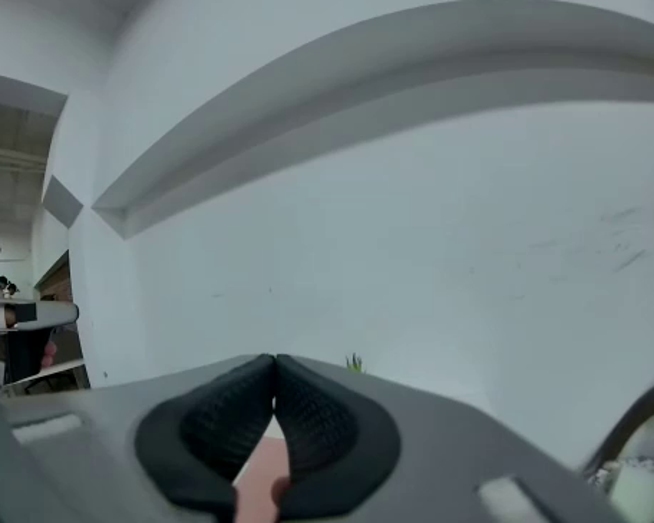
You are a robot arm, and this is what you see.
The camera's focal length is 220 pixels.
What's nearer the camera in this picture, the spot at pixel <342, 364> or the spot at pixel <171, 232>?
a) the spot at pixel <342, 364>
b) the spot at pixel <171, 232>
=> a
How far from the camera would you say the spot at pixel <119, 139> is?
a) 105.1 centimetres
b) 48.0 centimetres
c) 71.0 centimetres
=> b
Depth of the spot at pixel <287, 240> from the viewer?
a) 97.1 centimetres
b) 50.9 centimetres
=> b
